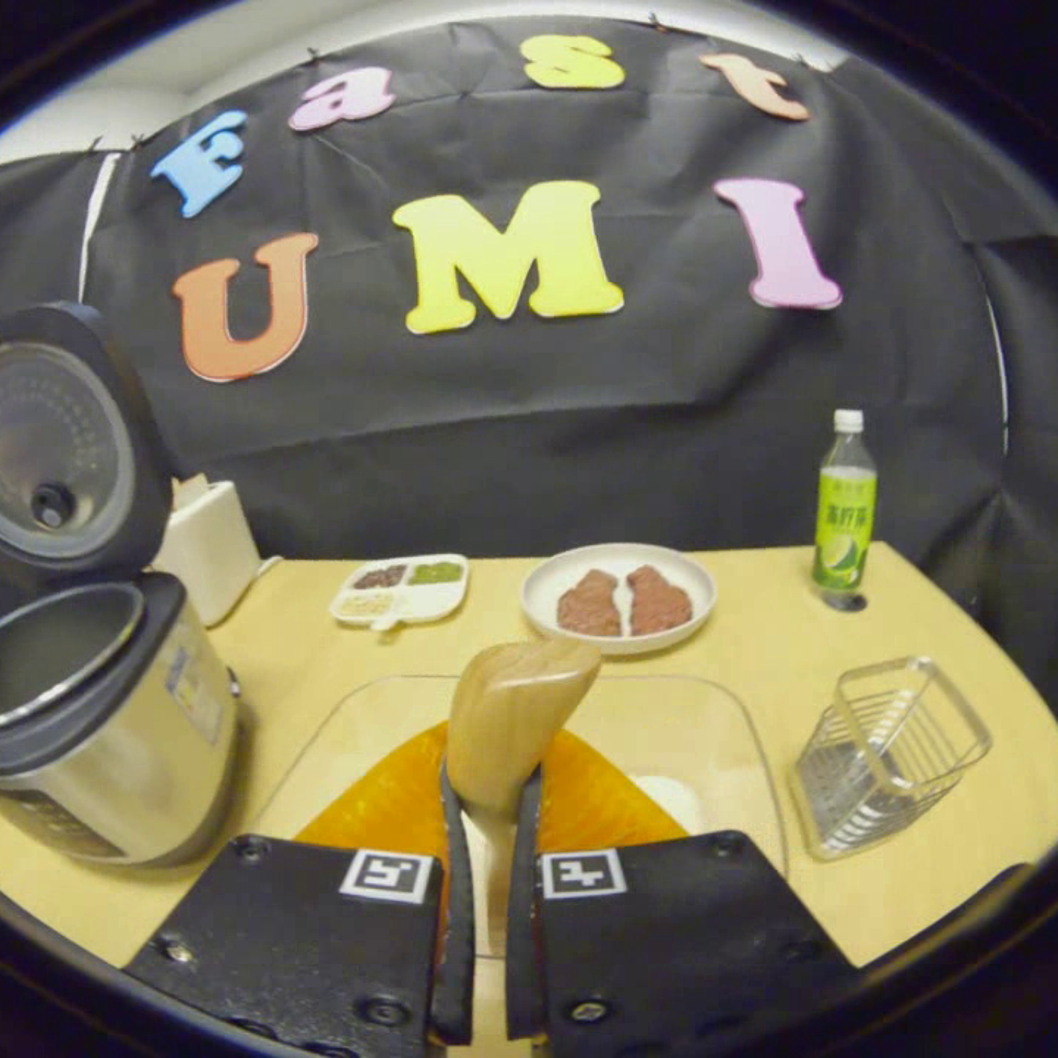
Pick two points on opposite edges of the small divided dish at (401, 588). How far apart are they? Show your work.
Physical size ≈ 17.2 cm
Opposite edges: (332, 603), (467, 584)
Size in the image = √((467 - 332)² + (603 - 584)²) = 136 px
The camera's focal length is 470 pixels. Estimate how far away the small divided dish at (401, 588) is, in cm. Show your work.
Distance from the camera = focal length · physical size / size in the image = 470 · 17.2 / 136 = 59.4 cm
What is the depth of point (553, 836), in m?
0.08
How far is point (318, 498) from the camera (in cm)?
78.4
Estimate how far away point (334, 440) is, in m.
0.75
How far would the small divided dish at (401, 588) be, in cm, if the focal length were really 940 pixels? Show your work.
Distance from the camera = focal length · physical size / size in the image = 940 · 17.2 / 136 = 118.9 cm
